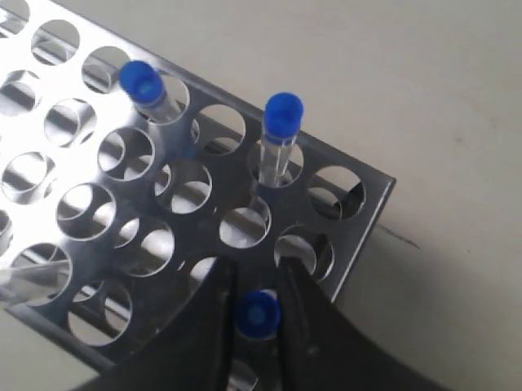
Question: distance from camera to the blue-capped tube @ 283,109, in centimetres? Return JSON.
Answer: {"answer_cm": 12.1}

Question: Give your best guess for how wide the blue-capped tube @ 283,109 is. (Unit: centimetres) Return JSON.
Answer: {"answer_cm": 1.1}

